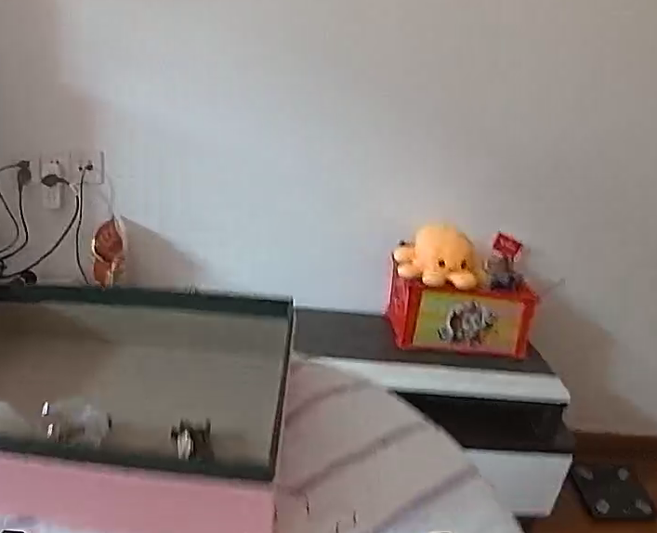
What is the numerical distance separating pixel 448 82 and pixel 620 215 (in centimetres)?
60.1

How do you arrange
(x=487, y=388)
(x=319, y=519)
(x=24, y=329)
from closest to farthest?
(x=319, y=519)
(x=24, y=329)
(x=487, y=388)

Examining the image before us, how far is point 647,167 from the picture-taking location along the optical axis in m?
1.436

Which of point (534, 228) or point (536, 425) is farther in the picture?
point (534, 228)

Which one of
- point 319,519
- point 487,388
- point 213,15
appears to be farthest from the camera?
point 213,15

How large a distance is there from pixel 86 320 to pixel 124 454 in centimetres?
25.6

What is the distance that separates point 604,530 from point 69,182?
169.8cm

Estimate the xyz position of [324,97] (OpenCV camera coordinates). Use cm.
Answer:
(0.3, -41.2, 135.1)

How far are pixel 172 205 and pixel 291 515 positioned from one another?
46.57 inches

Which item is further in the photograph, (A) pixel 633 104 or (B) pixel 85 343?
(A) pixel 633 104

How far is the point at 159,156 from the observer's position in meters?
1.359

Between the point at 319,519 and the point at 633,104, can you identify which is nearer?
the point at 319,519

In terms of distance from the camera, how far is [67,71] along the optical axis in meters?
1.278

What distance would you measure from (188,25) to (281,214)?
527 mm

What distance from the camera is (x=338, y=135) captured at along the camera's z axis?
1378 mm

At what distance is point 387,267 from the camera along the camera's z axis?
147.7 centimetres

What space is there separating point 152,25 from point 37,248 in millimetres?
655

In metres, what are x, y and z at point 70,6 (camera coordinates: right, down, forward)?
(-0.594, -0.686, 1.232)

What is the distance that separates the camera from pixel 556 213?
57.55 inches

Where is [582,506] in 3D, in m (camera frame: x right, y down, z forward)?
(0.752, 0.628, 1.421)

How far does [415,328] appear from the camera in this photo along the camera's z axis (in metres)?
1.296

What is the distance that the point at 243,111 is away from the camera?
134.8 cm

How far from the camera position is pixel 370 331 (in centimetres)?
138.0
